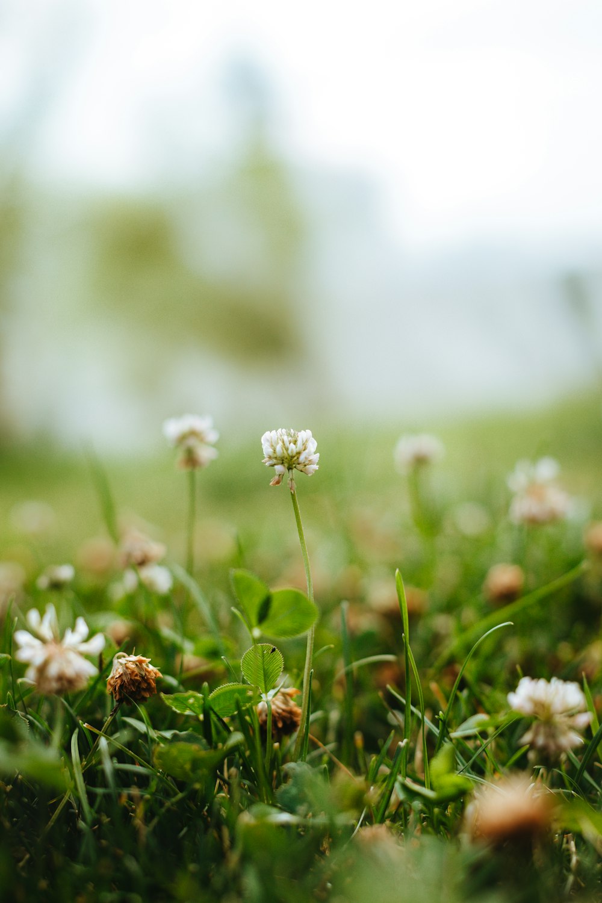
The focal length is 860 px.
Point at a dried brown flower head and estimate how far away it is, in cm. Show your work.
Location: (509, 812)
Endpoints: (464, 823), (551, 801)
Span in the image = sqrt((551 - 464)**2 + (823 - 801)**2) = 90 px
Physical span ~ 2.1 cm
Distance from the camera = focal length * physical span / span in the image = 860 * 2.1 / 90 = 20.1 cm
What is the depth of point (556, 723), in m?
0.241
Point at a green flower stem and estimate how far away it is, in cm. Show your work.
Location: (309, 635)
Endpoints: (294, 483), (296, 760)
Span in the image = sqrt((296 - 294)**2 + (760 - 483)**2) = 277 px
Physical span ~ 7.8 cm
Distance from the camera = focal length * physical span / span in the image = 860 * 7.8 / 277 = 24.2 cm
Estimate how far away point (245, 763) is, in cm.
24.0
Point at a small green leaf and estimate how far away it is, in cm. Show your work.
Location: (193, 758)
Endpoints: (156, 765), (243, 740)
Span in the image = sqrt((243 - 156)**2 + (765 - 740)**2) = 91 px
Physical span ~ 2.3 cm
Distance from the camera = focal length * physical span / span in the image = 860 * 2.3 / 91 = 21.7 cm
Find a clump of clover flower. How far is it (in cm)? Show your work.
Location: (57, 653)
Endpoints: (26, 619), (86, 682)
Span in the image = sqrt((86 - 26)**2 + (682 - 619)**2) = 87 px
Physical span ~ 2.3 cm
Distance from the camera = focal length * physical span / span in the image = 860 * 2.3 / 87 = 22.7 cm
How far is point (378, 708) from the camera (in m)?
0.308
